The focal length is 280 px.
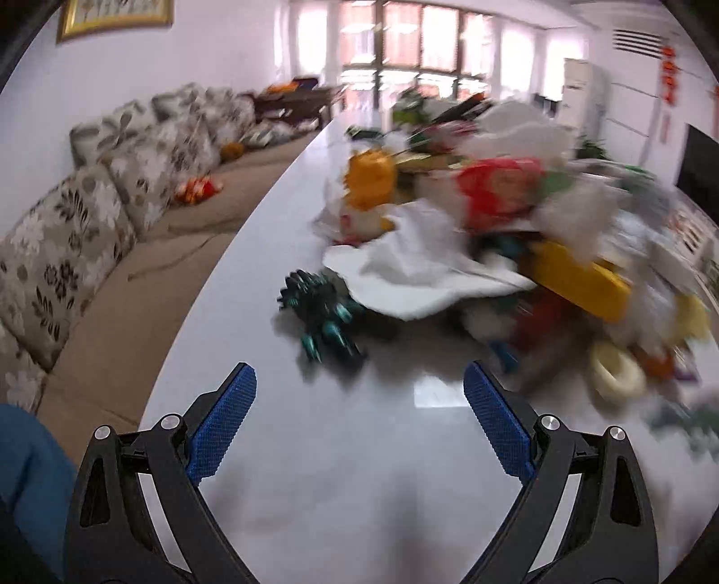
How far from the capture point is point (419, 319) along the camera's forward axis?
19.2 centimetres

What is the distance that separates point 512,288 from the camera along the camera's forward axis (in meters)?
0.144

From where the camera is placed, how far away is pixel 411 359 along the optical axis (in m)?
0.170

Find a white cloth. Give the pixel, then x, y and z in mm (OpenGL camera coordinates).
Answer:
(418, 274), at (37, 12, -178)

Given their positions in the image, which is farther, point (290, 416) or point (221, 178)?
point (221, 178)

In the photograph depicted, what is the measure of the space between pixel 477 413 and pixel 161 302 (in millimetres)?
874

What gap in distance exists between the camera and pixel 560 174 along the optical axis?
13.0cm

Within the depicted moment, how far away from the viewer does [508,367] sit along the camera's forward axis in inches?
6.07

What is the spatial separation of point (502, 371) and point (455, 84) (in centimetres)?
486.2

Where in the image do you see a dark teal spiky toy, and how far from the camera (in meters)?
(321, 310), 0.166 meters

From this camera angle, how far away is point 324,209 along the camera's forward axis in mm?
287

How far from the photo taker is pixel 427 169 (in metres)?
0.211

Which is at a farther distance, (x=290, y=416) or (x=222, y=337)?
(x=222, y=337)

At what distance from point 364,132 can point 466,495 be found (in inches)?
23.78

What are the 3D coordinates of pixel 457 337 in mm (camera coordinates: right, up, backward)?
(66, -31, -181)

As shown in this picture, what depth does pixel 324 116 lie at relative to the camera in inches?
97.50

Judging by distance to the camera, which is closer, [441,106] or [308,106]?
[441,106]

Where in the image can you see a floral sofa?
[81, 252]

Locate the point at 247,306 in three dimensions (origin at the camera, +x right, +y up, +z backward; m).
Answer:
(-0.087, -0.011, -0.201)

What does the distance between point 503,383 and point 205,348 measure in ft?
0.667
